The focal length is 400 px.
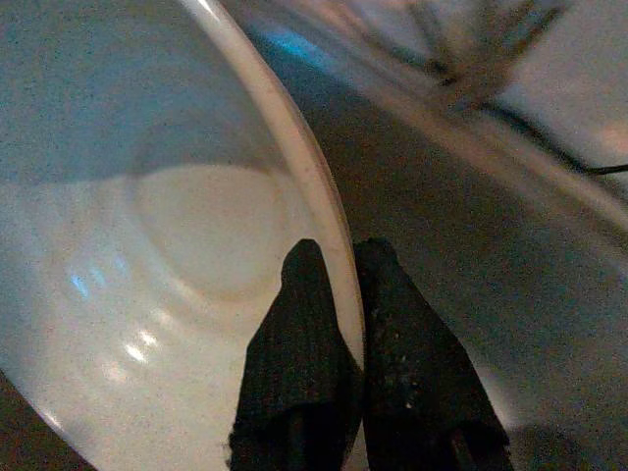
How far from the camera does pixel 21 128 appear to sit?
12.9 centimetres

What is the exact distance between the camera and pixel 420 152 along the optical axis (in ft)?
0.87

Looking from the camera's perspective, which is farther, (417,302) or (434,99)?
(434,99)

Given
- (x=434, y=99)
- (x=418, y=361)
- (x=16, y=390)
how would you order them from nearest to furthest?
(x=418, y=361), (x=16, y=390), (x=434, y=99)

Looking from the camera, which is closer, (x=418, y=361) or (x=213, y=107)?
(x=418, y=361)

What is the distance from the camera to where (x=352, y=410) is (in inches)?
2.56

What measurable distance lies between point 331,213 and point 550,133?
310 mm

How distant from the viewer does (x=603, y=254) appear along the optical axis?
263mm

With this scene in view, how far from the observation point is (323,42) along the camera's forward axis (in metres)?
0.24

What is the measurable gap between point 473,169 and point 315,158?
0.755ft

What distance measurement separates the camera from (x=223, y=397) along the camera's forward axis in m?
0.14

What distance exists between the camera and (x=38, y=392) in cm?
15.8

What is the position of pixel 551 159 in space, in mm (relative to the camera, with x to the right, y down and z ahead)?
(166, -48, 270)

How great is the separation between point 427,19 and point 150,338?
0.903ft

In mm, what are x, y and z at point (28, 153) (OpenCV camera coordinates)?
(-98, -26, 136)

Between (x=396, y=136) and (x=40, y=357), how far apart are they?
0.745 ft

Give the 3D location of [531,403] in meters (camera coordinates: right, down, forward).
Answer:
(0.169, 0.135, 0.301)

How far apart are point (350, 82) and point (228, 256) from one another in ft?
0.55

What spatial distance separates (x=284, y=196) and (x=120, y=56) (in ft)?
0.19

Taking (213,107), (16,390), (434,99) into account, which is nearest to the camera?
(213,107)

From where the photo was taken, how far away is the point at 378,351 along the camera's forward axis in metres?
0.06

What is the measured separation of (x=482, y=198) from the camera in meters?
0.27
